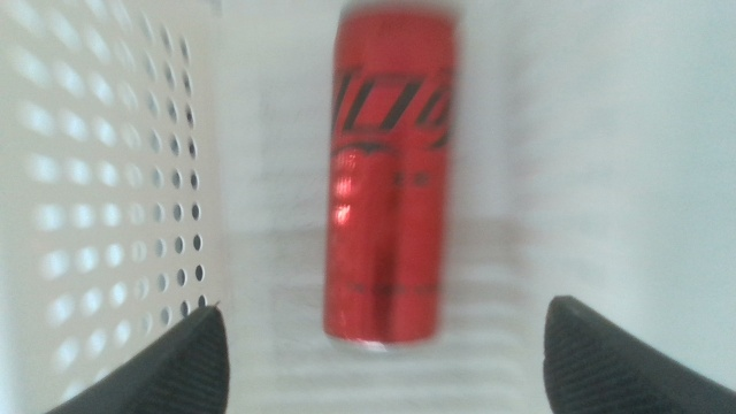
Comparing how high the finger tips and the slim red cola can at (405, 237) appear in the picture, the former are lower.
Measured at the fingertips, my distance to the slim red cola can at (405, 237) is 9 cm.
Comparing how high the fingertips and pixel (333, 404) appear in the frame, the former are higher.
